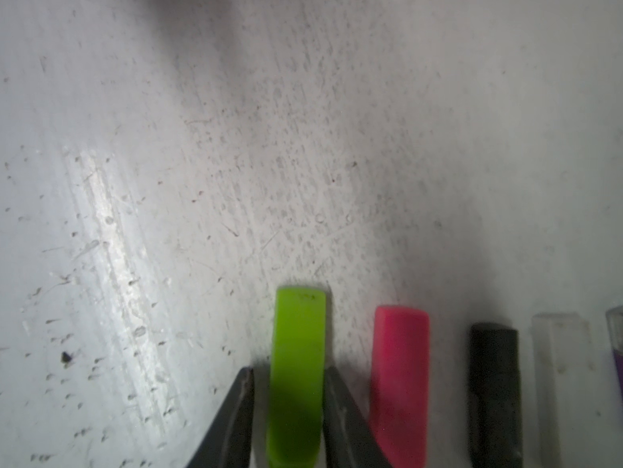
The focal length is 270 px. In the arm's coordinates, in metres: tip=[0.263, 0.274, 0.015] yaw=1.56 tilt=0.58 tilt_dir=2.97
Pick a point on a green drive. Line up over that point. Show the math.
Green drive: pixel (295, 344)
Going straight down, the gripper lands at: (290, 382)
Gap right in the image: about 0.002 m
Gap up in the image: about 0.013 m
Image right, in the arm's axes = (cos(yaw), sin(yaw)) = (cos(1.56), sin(1.56)) = (0.011, 1.000)
Image up, in the arm's axes = (-sin(yaw), cos(yaw)) = (-1.000, 0.011)
Move = gap right * image right + gap up * image up = 0.002 * (0.011, 1.000) + 0.013 * (-1.000, 0.011) = (-0.013, 0.002) m
Target = tip + move = (0.263, 0.274) + (-0.013, 0.002) = (0.250, 0.276) m
Length of the move = sqrt((-0.013)^2 + 0.002^2) = 0.013 m
Already lined up (within 0.02 m)? 0.013 < 0.02, so yes
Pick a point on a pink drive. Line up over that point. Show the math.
Pink drive: pixel (399, 377)
Going straight down, the gripper lands at: (290, 382)
Gap right in the image: about 0.039 m
Gap up in the image: about 0.001 m
Image right, in the arm's axes = (cos(yaw), sin(yaw)) = (cos(1.56), sin(1.56)) = (0.011, 1.000)
Image up, in the arm's axes = (-sin(yaw), cos(yaw)) = (-1.000, 0.011)
Move = gap right * image right + gap up * image up = 0.039 * (0.011, 1.000) + 0.001 * (-1.000, 0.011) = (-0.001, 0.039) m
Target = tip + move = (0.263, 0.274) + (-0.001, 0.039) = (0.262, 0.313) m
Length of the move = sqrt((-0.001)^2 + 0.039^2) = 0.039 m
Already lined up (within 0.02 m)? 0.039 >= 0.02, so no
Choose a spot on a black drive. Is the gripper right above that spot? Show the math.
Black drive: pixel (495, 389)
Going straight down, the gripper lands at: (290, 382)
Gap right in the image: about 0.076 m
Gap up in the image: about -0.004 m
Image right, in the arm's axes = (cos(yaw), sin(yaw)) = (cos(1.56), sin(1.56)) = (0.011, 1.000)
Image up, in the arm's axes = (-sin(yaw), cos(yaw)) = (-1.000, 0.011)
Move = gap right * image right + gap up * image up = 0.076 * (0.011, 1.000) + (-0.004) * (-1.000, 0.011) = (0.005, 0.076) m
Target = tip + move = (0.263, 0.274) + (0.005, 0.076) = (0.268, 0.350) m
Length of the move = sqrt(0.005^2 + 0.076^2) = 0.076 m
Lined up (within 0.02 m)? 0.076 >= 0.02, so no
